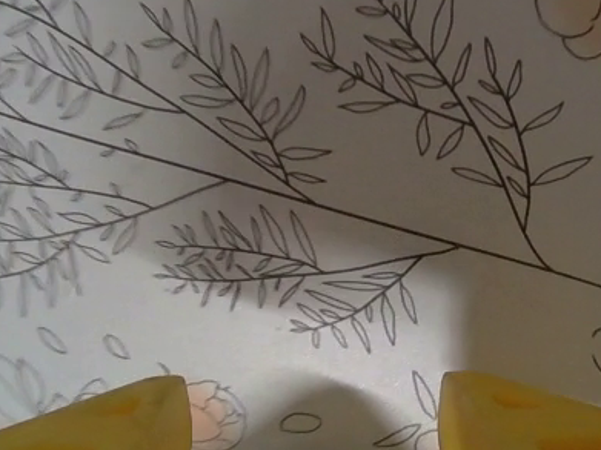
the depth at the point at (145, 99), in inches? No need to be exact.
Roughly 4 inches.

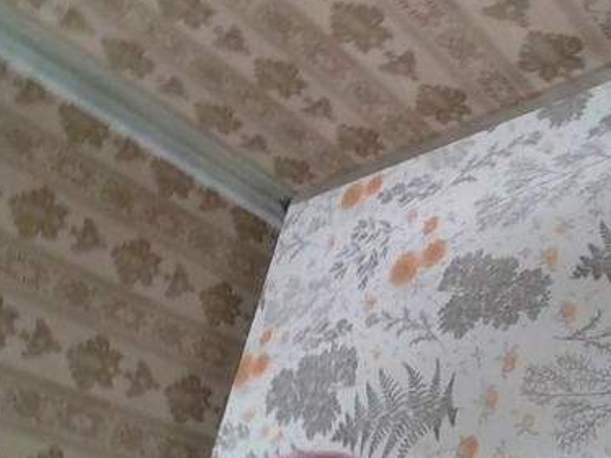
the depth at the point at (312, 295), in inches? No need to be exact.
Roughly 31 inches.

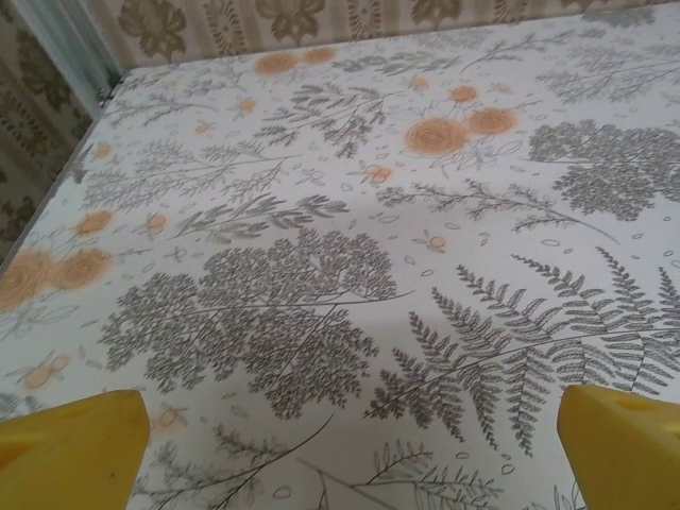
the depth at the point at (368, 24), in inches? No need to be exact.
Roughly 16 inches.

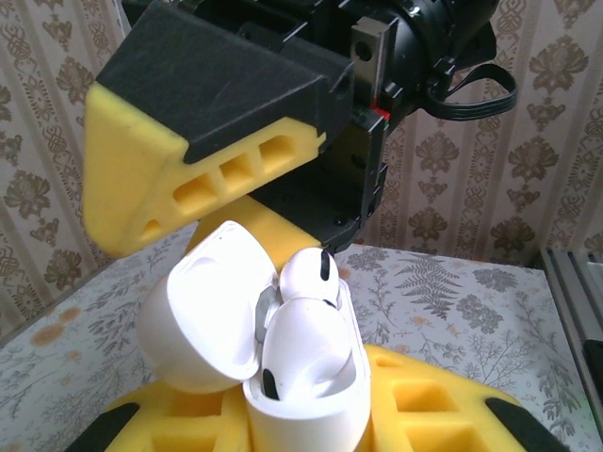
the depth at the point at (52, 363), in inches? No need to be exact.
Roughly 18 inches.

